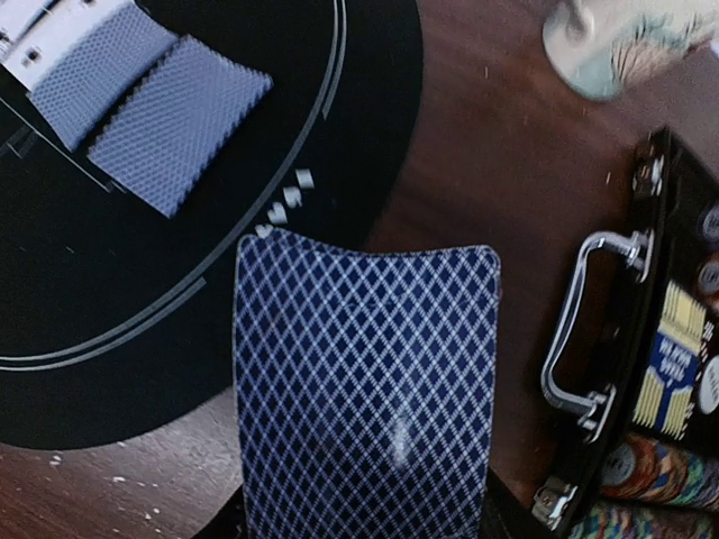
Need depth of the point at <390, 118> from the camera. about 7.4 in
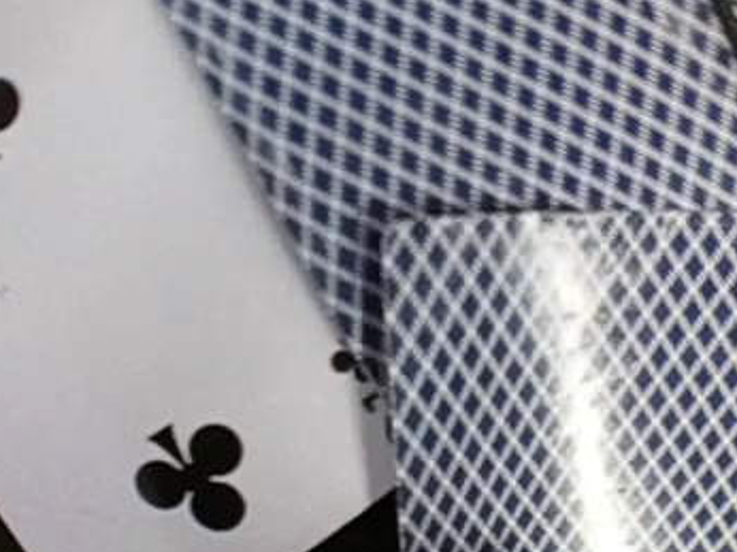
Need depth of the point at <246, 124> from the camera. about 3.3 in
